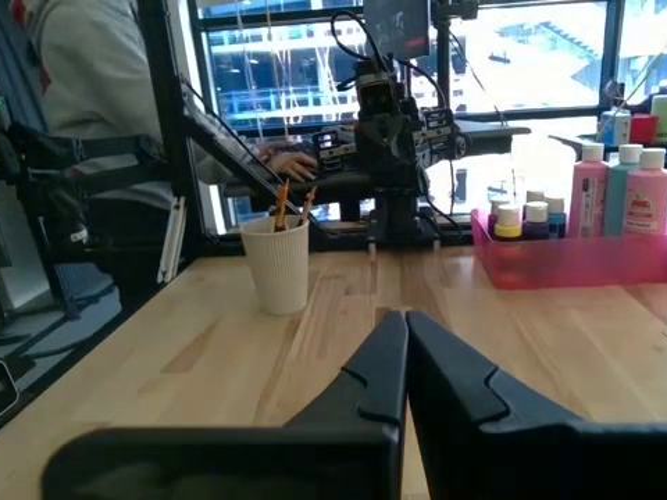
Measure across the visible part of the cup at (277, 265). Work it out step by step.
Actual size ≈ 6.9 cm
Edge pixels: (249, 265), (307, 265)
Apparent size = 307 − 249 = 58 px
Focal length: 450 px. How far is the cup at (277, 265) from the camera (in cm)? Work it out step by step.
Distance = focal length × actual size / apparent size = 450 × 6.9 / 58 = 53.5 cm
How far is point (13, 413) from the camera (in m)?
0.391
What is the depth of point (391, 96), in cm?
58.2
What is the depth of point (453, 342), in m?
0.085
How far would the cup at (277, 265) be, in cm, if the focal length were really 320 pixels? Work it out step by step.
Distance = focal length × actual size / apparent size = 320 × 6.9 / 58 = 38.1 cm
